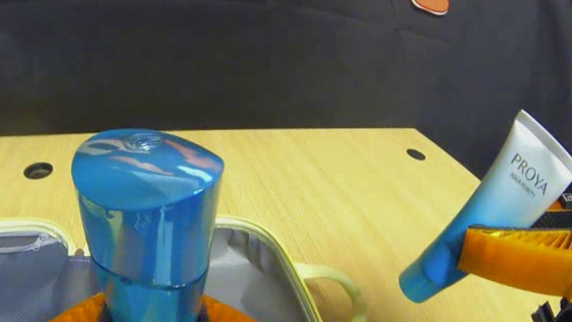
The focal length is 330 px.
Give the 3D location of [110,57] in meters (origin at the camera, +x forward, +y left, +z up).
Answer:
(0.490, 0.300, 0.217)

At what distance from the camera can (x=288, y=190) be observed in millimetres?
599

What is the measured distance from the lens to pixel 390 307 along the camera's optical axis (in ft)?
1.37

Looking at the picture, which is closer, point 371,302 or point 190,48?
point 371,302

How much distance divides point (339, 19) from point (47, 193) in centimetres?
68.0

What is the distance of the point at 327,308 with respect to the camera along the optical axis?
39.6cm

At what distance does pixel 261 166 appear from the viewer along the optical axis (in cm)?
65.0

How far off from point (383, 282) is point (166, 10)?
606mm

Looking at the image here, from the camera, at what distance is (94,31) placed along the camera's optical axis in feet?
1.46

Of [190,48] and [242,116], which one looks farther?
[242,116]

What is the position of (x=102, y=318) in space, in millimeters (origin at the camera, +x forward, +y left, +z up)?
(96, 63, -70)

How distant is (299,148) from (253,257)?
1.275 feet

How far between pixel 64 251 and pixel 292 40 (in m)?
0.57

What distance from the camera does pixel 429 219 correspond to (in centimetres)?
61.1

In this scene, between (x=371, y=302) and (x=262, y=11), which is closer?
(x=371, y=302)

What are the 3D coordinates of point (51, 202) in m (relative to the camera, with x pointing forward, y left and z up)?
(0.420, 0.372, -0.082)

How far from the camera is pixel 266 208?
544mm

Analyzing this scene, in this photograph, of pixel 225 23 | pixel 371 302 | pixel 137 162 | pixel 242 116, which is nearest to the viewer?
pixel 137 162

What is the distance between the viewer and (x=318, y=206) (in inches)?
22.83

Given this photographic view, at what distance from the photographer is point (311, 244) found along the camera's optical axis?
1.624ft

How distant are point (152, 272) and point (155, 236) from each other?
0.01 metres

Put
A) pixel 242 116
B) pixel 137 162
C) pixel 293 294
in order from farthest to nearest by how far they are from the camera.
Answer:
pixel 242 116
pixel 293 294
pixel 137 162

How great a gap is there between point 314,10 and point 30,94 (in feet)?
1.94
